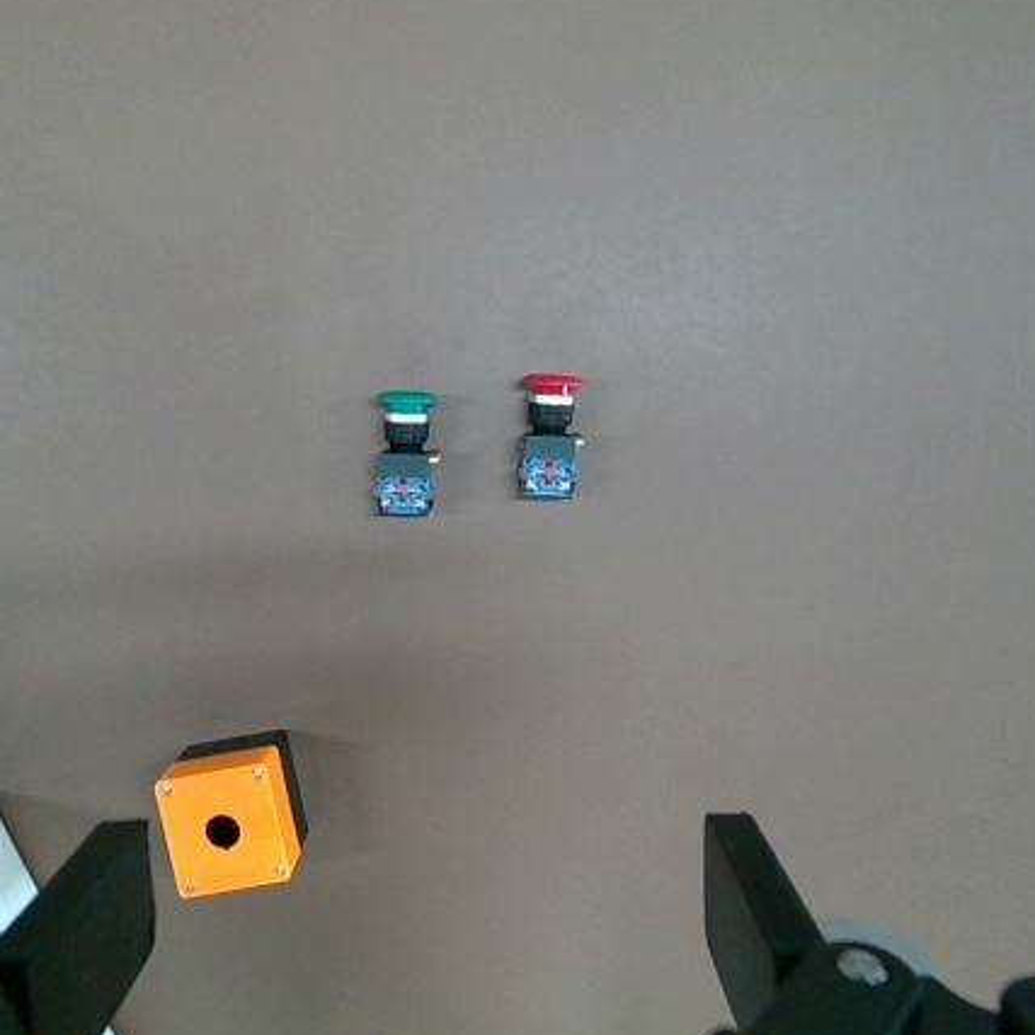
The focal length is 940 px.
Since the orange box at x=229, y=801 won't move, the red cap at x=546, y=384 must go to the left in the image to meet it.
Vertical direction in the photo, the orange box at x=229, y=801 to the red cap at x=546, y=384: up.
